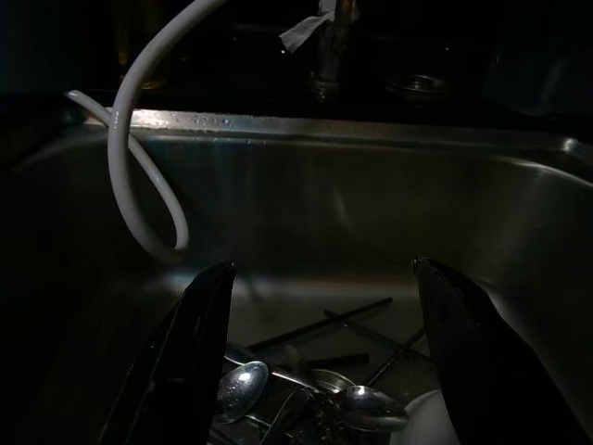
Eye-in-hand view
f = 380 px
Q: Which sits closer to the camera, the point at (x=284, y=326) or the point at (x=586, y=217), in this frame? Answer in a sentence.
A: It's the point at (x=586, y=217).
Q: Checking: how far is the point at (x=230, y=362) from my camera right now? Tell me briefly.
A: Close to 38.2 centimeters.
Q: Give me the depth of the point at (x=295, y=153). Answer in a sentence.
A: The camera is 37.7 centimeters from the point at (x=295, y=153).
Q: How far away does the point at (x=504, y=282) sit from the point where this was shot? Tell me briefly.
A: Looks like 42.5 centimeters.
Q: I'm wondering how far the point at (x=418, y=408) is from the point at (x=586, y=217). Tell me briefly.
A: Somewhere around 24.1 centimeters.
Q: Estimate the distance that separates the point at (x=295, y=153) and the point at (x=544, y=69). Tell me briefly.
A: 26.7 centimeters or so.
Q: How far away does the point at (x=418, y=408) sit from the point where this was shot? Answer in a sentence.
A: It's roughly 34.0 centimeters from the lens.
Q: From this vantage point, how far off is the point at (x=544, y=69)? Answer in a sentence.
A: The camera is 37.3 centimeters from the point at (x=544, y=69).
